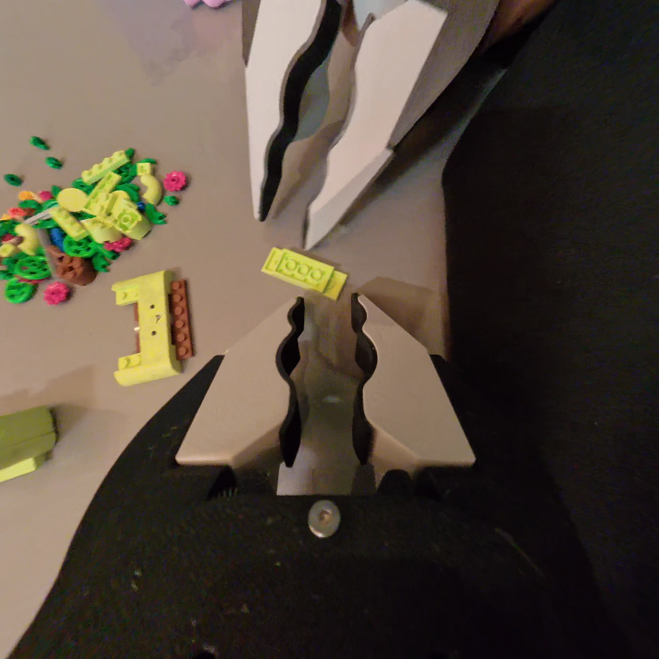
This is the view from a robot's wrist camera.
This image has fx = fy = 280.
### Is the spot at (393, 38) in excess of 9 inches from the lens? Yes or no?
no

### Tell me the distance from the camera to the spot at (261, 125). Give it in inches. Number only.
5.0

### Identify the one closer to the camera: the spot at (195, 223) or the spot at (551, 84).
spot at (551, 84)

